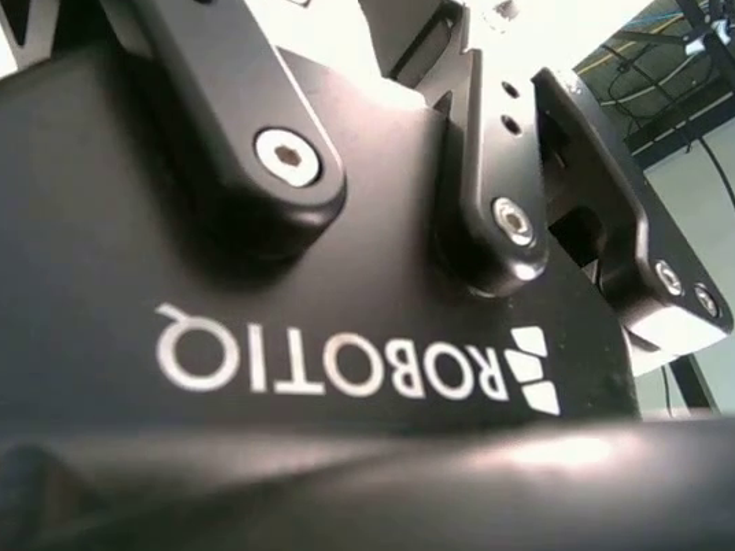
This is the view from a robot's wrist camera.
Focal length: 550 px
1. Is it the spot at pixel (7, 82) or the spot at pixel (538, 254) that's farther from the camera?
The spot at pixel (538, 254).
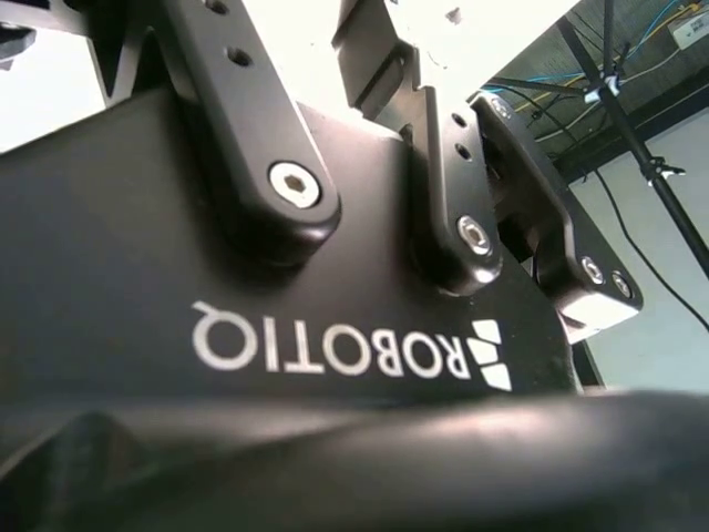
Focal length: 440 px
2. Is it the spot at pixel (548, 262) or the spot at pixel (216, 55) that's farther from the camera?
The spot at pixel (548, 262).
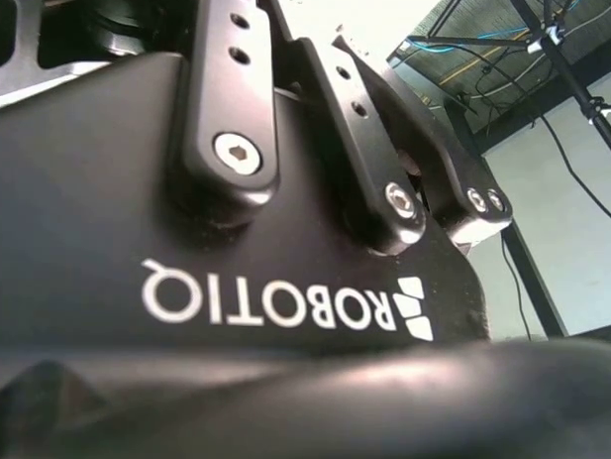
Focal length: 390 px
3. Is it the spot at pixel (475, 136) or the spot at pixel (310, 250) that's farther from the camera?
The spot at pixel (475, 136).
